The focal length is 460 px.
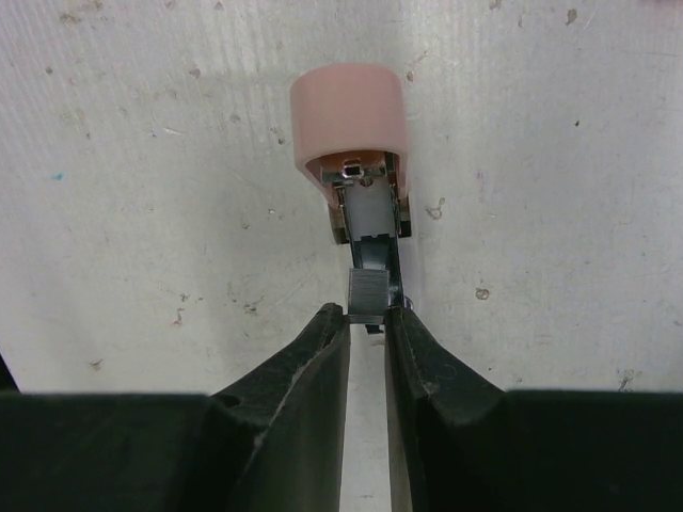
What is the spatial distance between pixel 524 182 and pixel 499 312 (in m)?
0.05

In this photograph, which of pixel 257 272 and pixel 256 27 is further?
pixel 257 272

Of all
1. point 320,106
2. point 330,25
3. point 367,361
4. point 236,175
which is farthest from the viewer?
point 367,361

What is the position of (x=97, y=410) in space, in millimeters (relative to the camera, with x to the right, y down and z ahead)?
(-17, 11, 34)

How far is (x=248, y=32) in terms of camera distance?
0.14 metres

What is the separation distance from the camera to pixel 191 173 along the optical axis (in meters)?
0.16

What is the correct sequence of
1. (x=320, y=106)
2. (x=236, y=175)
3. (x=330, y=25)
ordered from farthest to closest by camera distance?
(x=236, y=175), (x=330, y=25), (x=320, y=106)

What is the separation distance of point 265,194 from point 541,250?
0.10 m

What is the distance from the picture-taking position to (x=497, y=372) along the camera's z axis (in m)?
0.18

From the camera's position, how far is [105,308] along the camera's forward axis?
0.18 meters

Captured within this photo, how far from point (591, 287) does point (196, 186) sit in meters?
0.15

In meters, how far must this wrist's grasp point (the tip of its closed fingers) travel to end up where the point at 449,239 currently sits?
0.04

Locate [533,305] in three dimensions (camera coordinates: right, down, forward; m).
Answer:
(0.072, 0.019, 0.169)

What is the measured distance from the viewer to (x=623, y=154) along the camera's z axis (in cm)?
14.5

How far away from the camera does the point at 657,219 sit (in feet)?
0.50

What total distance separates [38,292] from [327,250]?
0.11m

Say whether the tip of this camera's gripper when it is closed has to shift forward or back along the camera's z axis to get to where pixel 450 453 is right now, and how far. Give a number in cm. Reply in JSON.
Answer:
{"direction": "back", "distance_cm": 10.2}

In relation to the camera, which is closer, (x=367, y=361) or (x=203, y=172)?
(x=203, y=172)

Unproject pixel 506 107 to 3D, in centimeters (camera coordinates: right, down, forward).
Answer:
(5.2, -4.7, 14.3)

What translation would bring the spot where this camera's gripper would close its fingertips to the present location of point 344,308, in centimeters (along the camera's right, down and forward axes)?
(-0.7, 0.2, 2.6)

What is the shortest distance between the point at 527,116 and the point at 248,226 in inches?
3.96

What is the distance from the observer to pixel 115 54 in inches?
5.78

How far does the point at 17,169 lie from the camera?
164 mm

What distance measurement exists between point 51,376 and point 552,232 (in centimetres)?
20.6

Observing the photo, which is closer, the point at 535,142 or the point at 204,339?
the point at 535,142

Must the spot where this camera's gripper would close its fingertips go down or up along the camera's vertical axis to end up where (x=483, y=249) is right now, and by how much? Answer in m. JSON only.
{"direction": "up", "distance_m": 0.020}

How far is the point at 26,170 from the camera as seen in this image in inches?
6.46
